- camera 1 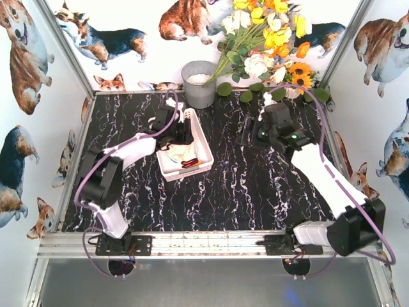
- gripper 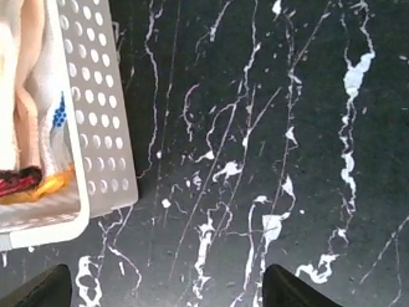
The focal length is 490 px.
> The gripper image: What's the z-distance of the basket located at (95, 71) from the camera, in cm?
33.4 centimetres
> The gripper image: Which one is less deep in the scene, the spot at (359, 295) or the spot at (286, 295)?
the spot at (286, 295)
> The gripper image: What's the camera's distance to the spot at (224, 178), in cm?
34.3 centimetres
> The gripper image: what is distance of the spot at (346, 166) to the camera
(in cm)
31.4 centimetres
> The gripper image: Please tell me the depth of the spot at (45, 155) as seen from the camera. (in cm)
34.4 centimetres
